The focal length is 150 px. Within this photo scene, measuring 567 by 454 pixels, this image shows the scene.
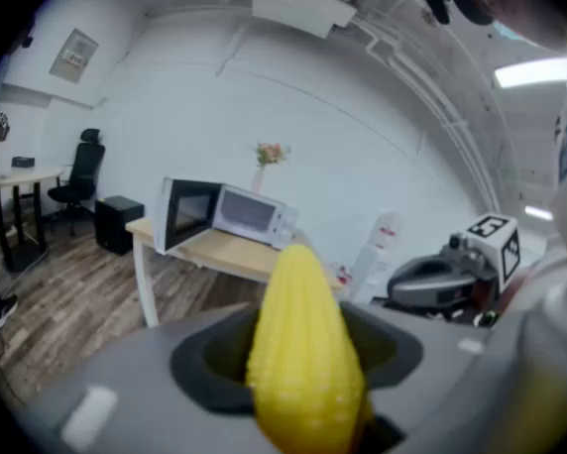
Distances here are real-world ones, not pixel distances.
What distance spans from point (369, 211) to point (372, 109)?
126.0cm

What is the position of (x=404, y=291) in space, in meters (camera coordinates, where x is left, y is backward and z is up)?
(-0.135, -0.129, -0.074)

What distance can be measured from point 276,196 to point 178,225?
3.464 feet

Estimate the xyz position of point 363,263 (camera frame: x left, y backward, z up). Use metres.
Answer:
(-0.952, -1.613, -0.437)

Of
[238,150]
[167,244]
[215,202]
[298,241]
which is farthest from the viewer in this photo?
[238,150]

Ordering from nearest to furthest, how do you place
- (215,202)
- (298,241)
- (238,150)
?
(215,202)
(298,241)
(238,150)

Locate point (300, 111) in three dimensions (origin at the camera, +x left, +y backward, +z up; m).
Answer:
(-0.156, -1.305, 1.187)

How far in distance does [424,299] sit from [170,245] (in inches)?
24.71

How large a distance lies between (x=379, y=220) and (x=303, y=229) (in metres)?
0.957

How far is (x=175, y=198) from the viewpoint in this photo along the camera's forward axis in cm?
41.0

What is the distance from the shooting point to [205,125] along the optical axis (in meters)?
1.282

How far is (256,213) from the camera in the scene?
0.780 metres

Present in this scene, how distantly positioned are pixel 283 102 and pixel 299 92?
0.217 metres

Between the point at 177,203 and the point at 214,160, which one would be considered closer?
the point at 177,203

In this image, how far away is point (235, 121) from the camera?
1.296m

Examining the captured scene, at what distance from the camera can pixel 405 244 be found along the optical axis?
1.786 meters

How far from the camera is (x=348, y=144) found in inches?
55.37

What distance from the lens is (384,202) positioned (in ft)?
5.209

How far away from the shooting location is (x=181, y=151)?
131.9cm

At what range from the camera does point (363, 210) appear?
1583mm

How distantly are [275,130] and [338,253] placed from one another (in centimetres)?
150.8

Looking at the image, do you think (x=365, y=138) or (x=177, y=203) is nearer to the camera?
(x=177, y=203)
